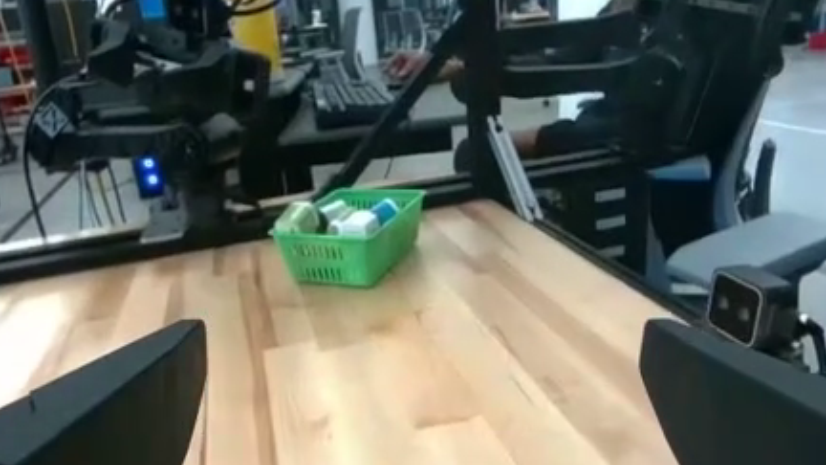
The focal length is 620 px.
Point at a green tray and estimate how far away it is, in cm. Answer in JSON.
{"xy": [329, 259], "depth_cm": 59.2}
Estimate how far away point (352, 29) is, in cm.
431.4
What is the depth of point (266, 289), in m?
0.616
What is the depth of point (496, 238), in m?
0.674
